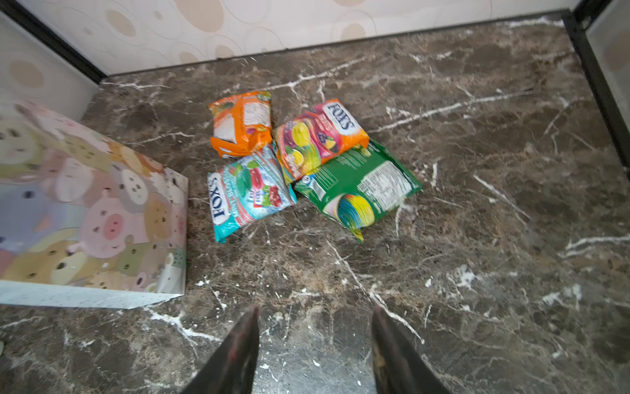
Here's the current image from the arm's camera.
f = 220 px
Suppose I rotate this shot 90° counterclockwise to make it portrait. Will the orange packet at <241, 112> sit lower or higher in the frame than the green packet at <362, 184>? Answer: Lower
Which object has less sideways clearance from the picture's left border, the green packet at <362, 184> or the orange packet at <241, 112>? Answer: The orange packet
